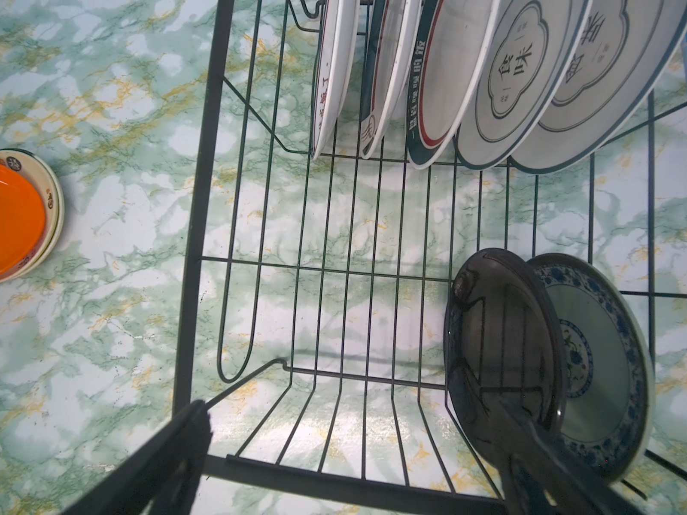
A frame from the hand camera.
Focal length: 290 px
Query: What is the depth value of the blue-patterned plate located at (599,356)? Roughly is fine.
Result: 19 cm
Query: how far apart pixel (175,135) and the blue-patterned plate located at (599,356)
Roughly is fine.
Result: 46 cm
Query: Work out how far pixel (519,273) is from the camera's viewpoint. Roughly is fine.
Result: 19 cm
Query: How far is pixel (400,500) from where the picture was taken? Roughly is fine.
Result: 16 cm
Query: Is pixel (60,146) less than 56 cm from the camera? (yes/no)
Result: yes
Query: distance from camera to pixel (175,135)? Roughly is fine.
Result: 35 cm
